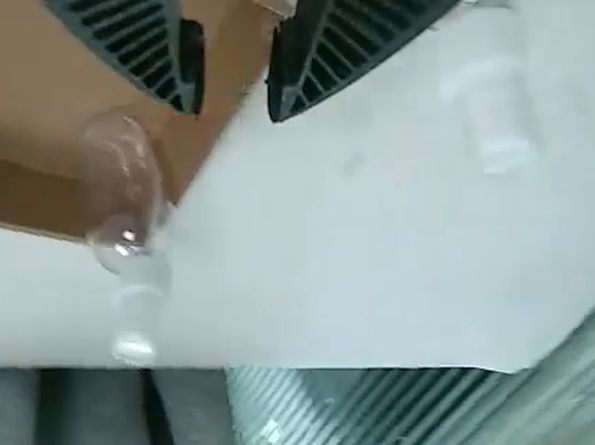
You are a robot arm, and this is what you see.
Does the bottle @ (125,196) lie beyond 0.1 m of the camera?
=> yep
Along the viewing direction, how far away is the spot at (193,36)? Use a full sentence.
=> Along the camera's viewing axis, the spot at (193,36) is 0.120 m out.
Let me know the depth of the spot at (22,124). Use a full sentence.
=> The camera's distance to the spot at (22,124) comes out to 0.308 m.
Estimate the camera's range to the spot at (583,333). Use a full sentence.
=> The camera is separated from the spot at (583,333) by 0.751 m.
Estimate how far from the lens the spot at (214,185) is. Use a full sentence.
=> Relative to the camera, the spot at (214,185) sits at a depth of 0.387 m.
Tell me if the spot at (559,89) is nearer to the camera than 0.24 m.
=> nope
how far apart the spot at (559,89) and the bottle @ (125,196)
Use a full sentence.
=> distance from the spot at (559,89) to the bottle @ (125,196) is roughly 0.320 m
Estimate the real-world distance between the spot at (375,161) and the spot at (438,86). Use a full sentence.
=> The 3D distance between the spot at (375,161) and the spot at (438,86) comes to 0.062 m.
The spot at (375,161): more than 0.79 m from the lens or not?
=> nope
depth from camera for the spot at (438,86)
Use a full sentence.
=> The spot at (438,86) lies at roughly 0.409 m from the camera.
